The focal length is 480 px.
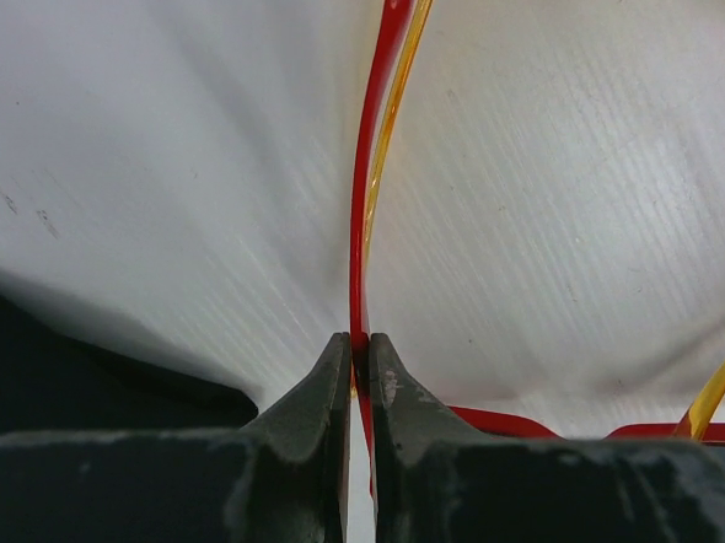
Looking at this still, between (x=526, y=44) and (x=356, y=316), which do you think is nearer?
(x=526, y=44)

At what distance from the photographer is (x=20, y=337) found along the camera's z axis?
17.4 centimetres

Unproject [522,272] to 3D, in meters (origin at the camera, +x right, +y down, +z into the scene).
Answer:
(0.054, 0.000, 0.160)

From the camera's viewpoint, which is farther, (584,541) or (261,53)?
(261,53)

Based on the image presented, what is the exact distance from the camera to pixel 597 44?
0.429ft

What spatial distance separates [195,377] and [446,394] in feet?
0.322

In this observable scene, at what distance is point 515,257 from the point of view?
6.21 inches

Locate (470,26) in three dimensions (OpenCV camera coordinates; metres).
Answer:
(0.030, -0.068, 0.132)

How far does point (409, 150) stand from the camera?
0.147 m

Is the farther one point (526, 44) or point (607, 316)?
point (607, 316)

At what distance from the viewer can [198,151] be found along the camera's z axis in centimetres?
15.4

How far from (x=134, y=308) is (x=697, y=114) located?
0.644 ft

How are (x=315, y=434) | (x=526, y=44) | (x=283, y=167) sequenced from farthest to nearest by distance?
(x=283, y=167), (x=526, y=44), (x=315, y=434)

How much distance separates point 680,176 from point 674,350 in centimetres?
6.3

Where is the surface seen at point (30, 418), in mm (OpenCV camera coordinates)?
(-130, 57, 185)

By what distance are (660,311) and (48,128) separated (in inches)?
8.35

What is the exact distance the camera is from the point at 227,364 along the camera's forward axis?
18.7 cm

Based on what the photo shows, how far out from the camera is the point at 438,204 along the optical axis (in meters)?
0.153

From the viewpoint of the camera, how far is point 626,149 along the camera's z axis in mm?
141

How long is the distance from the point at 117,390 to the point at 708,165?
0.685 ft

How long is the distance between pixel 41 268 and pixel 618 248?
8.02 inches

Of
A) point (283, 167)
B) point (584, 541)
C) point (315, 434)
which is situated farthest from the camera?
point (283, 167)

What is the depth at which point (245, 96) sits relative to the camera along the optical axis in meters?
0.146
